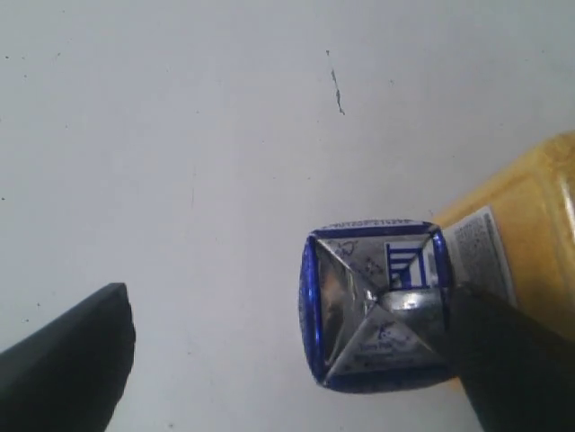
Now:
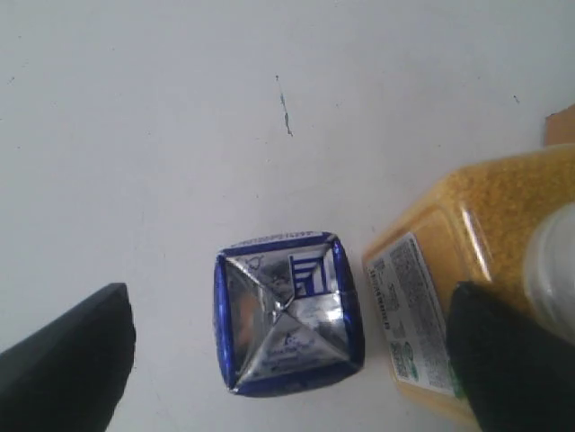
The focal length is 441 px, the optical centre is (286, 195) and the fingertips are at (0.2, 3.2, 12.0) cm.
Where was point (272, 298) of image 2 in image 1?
[364, 287]
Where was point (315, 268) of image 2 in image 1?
[413, 260]
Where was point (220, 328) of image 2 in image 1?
[309, 314]
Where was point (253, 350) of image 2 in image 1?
[344, 341]
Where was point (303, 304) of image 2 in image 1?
[398, 297]
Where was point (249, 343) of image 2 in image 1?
[338, 333]
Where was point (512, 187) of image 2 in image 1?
out of view
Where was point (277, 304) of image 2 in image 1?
[368, 294]
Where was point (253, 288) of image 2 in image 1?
[343, 275]
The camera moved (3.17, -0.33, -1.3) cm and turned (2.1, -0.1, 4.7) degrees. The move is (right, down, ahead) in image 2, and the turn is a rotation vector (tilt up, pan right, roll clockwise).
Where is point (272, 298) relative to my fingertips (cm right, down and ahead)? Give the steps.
Same point in image 1: (364, 287)
Lens distortion: small
Without the rotation = (364, 287) rotated by (-2.1, 0.1, -4.7) degrees = (373, 297)
Disparity in x = 373 − 272 = 101 px
Pixels from centre = 373 − 286 = 87 px
Depth = (focal length × move right − pixels from centre × move ahead) ÷ disparity = (441 × 3.17 − 87 × (-1.3)) ÷ 101 = (1397.97 − (-113.1)) ÷ 101 = 1511.07 ÷ 101 = 15.0 cm
Right of the camera = (x − centre x) × depth ÷ focal length = (272 − 286) × 15.0 ÷ 441 = -0.5 cm
Down from the camera = (y − centre y) × depth ÷ focal length = (298 − 195) × 15.0 ÷ 441 = 3.5 cm
From the fingertips = (right, down, depth) − fingertips = (-0.5, 3.5, 15.0) − (0.2, 3.2, 12.0) = (-0.7, 0.3, 3.0) cm
Between the fingers? no
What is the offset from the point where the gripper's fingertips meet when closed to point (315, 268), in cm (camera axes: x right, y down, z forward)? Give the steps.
Same point in image 1: (413, 260)
Lens distortion: small
Without the rotation = (413, 260) rotated by (-2.1, 0.1, -4.7) degrees = (420, 266)
Disparity in x = 420 − 315 = 105 px
Pixels from centre = 420 − 286 = 134 px
Depth = (focal length × move right − pixels from centre × move ahead) ÷ disparity = (441 × 3.17 − 134 × (-1.3)) ÷ 105 = (1397.97 − (-174.2)) ÷ 105 = 1572.17 ÷ 105 = 15.0 cm
Right of the camera = (x − centre x) × depth ÷ focal length = (315 − 286) × 15.0 ÷ 441 = 1.0 cm
Down from the camera = (y − centre y) × depth ÷ focal length = (268 − 195) × 15.0 ÷ 441 = 2.5 cm
From the fingertips = (right, down, depth) − fingertips = (1.0, 2.5, 15.0) − (0.2, 3.2, 12.0) = (0.8, -0.7, 3.0) cm
Between the fingers? no
